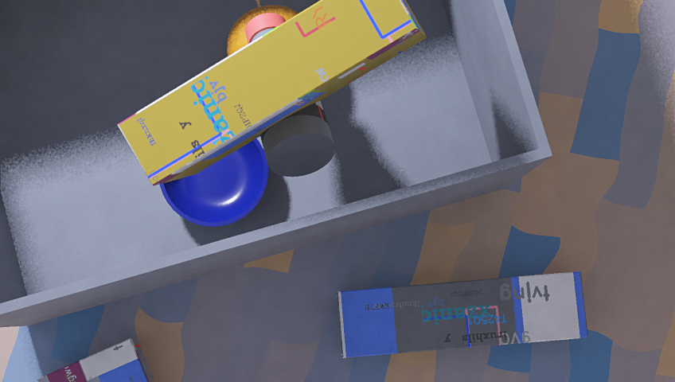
What is the distance between the spot at pixel (x=116, y=212) and the box @ (x=462, y=314), measured point to point? Reply in plain English. Answer: Straight line: 10.7 inches.
What is the distance between the spot at pixel (x=418, y=337) and the spot at pixel (x=75, y=104), measured point to point? Reply in plain English. Answer: Straight line: 12.5 inches.
What is the distance between the spot at pixel (x=34, y=98) and the spot at pixel (x=366, y=317), measured point to point? Reply in plain English. Answer: Straight line: 12.1 inches.
What is the distance between the spot at pixel (x=368, y=185) and the spot at pixel (x=446, y=294), measured point to point? Reply in plain English. Answer: Straight line: 4.2 inches.
Estimate the camera's range to the box @ (x=462, y=314). Reply in plain English. Answer: Estimated at 29.9 inches.
How far back from the lens is the spot at pixel (x=366, y=317)? Reply in plain English. Answer: Approximately 29.9 inches.
How far back from the lens is the spot at pixel (x=446, y=294)? Reply in plain English. Answer: About 30.0 inches.
What's the distance to the spot at pixel (x=75, y=104) from the camera position? Reply in plain English. Answer: Depth: 31.9 inches.
